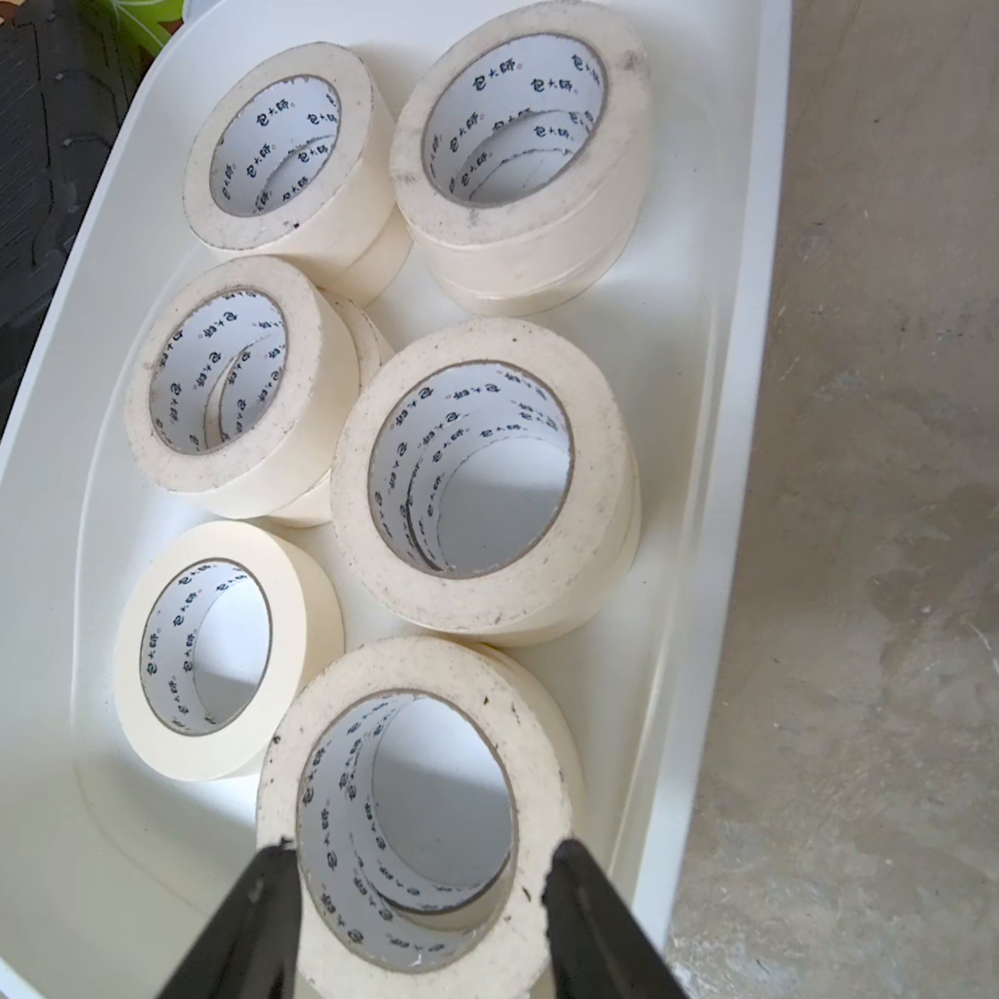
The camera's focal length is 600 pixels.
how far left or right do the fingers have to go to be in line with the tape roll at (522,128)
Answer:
From here, 5.4 centimeters to the right.
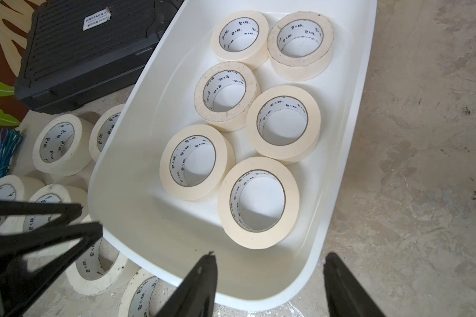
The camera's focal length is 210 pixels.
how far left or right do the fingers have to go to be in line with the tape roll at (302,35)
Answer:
From here, 6.5 centimeters to the right.
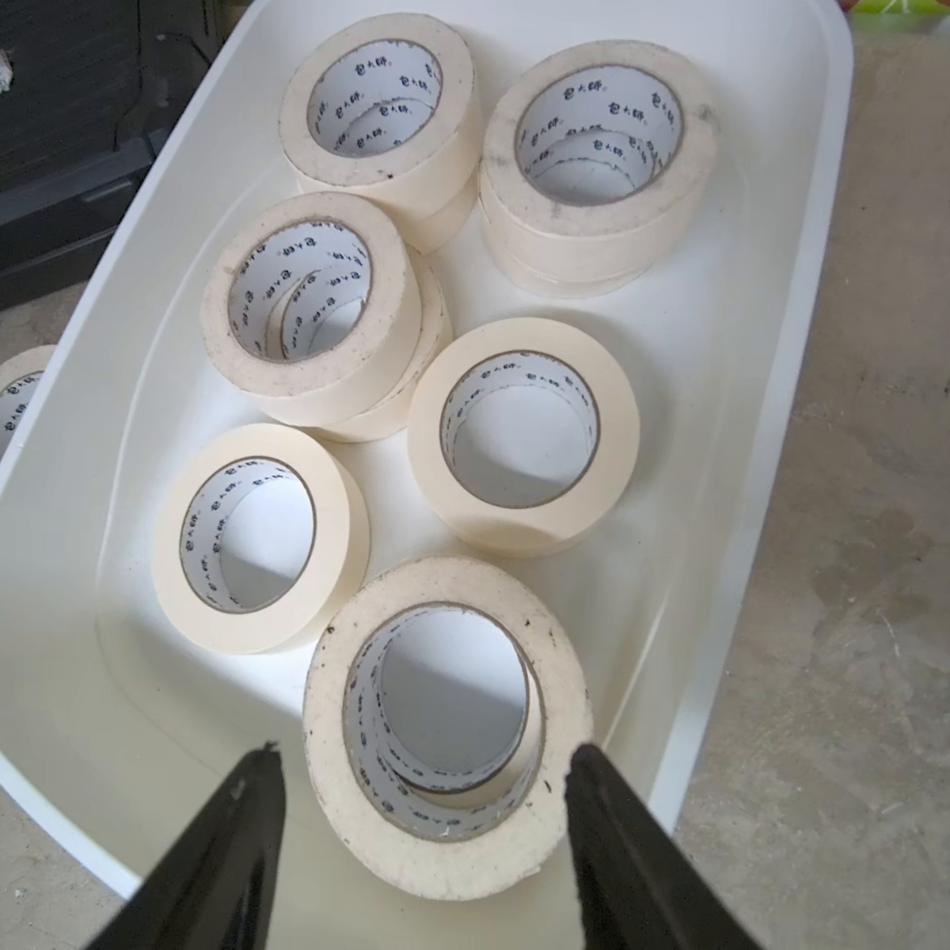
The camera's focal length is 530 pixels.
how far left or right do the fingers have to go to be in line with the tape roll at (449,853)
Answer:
From here, 1.1 centimeters to the right.
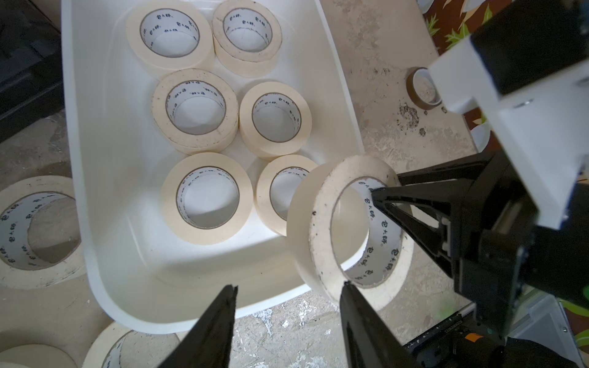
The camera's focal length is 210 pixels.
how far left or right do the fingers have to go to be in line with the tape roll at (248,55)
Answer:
From here, 7.0 centimeters to the left.
